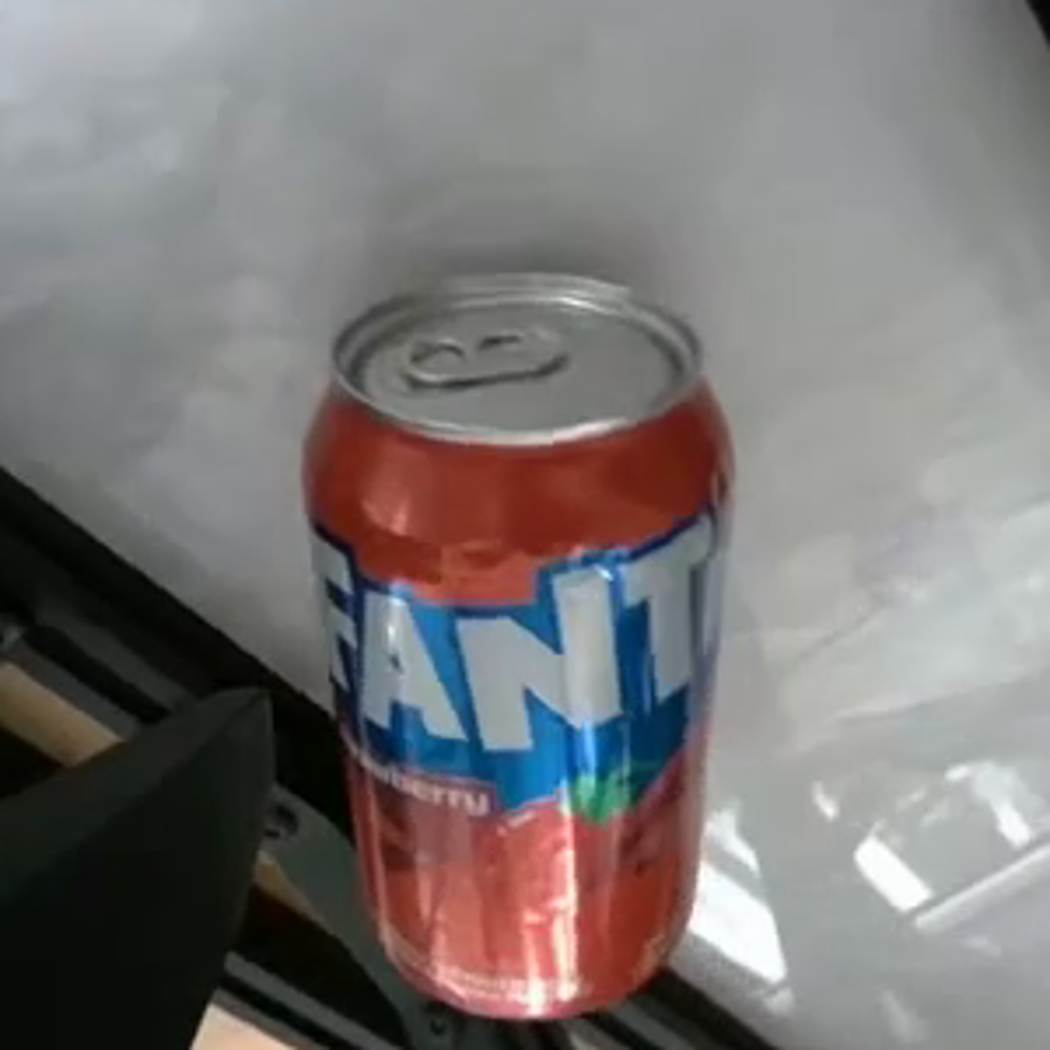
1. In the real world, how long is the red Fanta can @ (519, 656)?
Looks like 11.6 centimeters.
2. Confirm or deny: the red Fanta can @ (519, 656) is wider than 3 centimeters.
yes
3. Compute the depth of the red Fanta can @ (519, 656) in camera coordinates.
The depth is 14.4 centimeters.
